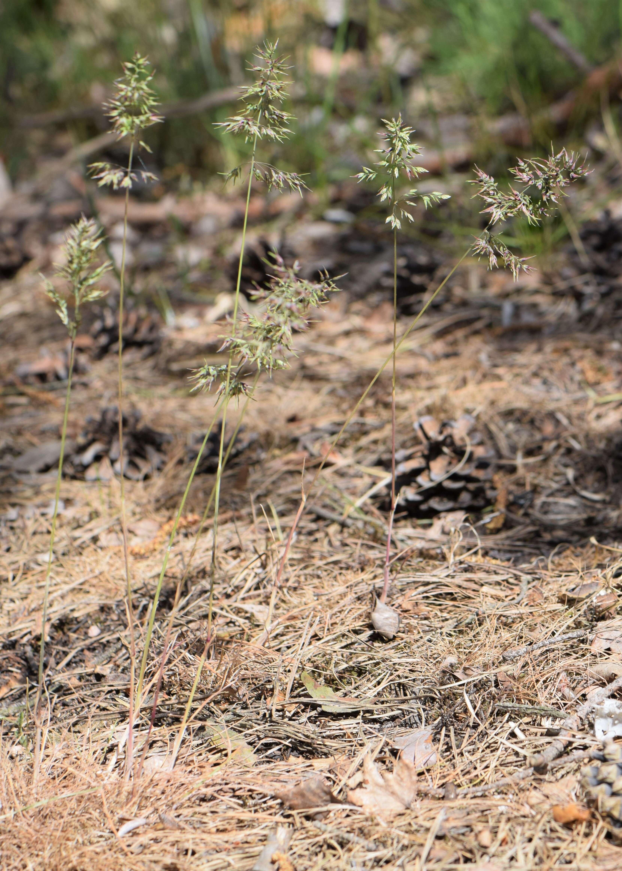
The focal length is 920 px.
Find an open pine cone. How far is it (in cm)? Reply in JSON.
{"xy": [446, 469], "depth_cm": 46.1}
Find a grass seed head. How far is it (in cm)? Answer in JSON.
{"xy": [79, 271], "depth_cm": 32.8}
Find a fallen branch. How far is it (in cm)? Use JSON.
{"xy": [163, 110], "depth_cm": 89.5}
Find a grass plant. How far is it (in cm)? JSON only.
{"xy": [127, 126], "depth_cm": 32.9}
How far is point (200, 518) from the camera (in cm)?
47.0
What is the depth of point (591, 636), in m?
0.361
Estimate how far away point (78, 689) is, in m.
0.371
